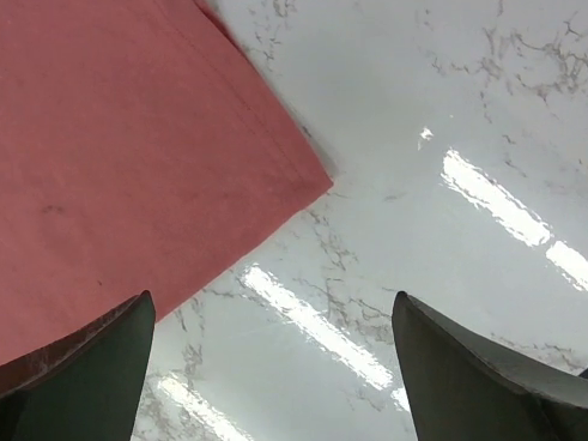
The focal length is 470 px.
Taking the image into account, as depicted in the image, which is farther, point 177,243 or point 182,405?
point 182,405

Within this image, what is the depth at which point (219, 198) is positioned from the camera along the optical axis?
0.26m

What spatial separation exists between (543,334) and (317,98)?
0.547 ft

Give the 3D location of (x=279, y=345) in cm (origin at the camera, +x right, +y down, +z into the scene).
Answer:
(-0.8, 7.3, 27.0)

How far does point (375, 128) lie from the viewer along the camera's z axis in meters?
0.23

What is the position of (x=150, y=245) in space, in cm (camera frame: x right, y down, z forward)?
(-8.4, 1.4, 27.2)

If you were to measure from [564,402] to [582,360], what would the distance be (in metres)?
0.21

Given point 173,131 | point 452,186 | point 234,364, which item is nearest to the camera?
point 452,186

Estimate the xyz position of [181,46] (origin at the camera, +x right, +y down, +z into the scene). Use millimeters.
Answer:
(-58, -90, 244)

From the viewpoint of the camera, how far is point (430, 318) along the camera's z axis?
11.9 cm

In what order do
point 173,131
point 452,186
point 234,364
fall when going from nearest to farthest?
point 452,186 → point 173,131 → point 234,364

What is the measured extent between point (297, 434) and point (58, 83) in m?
0.25

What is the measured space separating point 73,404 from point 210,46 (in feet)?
0.65

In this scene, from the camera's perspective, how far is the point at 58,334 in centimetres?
29.8

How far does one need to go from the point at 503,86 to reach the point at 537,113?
20mm

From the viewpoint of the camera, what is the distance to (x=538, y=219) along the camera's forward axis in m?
0.23

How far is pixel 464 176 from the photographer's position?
23.2cm

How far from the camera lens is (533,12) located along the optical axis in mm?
213

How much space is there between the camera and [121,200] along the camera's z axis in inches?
10.58

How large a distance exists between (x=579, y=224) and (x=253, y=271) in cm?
16.6

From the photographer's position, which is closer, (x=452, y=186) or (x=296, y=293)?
(x=452, y=186)

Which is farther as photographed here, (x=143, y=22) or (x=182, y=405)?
(x=182, y=405)

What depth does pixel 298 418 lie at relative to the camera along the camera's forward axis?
27.9cm
